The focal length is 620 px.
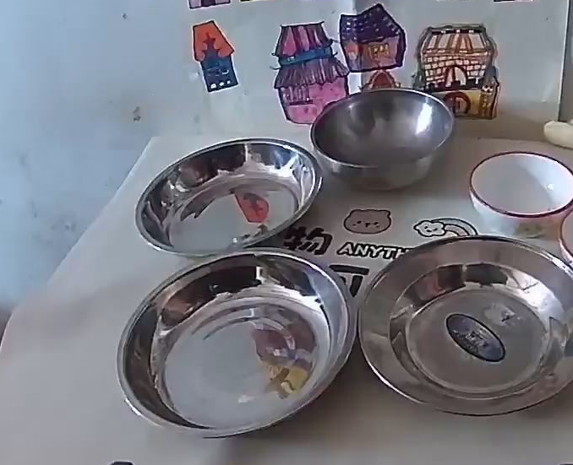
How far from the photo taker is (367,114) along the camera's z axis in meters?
0.576

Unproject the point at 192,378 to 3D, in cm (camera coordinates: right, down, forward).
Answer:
(-6.5, 9.8, 41.6)

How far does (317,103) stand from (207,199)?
6.04 inches

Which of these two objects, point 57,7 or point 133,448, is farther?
point 57,7

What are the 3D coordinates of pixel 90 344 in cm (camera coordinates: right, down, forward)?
(-15.7, 8.5, 47.4)

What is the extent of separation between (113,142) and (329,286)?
435 mm

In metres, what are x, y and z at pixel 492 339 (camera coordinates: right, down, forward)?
(0.139, 0.071, 0.402)

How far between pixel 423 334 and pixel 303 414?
10.1 centimetres

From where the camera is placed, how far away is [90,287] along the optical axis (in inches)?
20.88

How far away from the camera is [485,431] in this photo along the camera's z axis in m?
0.348

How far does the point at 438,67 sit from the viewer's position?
56.6 cm

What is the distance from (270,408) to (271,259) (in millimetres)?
129

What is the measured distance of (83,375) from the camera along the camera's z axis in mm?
451

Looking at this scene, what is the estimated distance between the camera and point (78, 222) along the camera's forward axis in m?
0.876

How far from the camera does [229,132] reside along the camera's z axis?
2.277 feet

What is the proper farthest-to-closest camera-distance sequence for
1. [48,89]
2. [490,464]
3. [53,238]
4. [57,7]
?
[53,238], [48,89], [57,7], [490,464]

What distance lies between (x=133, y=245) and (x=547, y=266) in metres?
0.360

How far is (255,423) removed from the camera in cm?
35.5

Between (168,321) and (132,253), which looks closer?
(168,321)

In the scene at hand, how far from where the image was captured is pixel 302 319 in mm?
435

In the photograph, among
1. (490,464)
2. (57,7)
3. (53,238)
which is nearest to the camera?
(490,464)

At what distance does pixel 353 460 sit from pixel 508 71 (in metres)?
0.384

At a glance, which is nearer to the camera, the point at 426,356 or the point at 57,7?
the point at 426,356
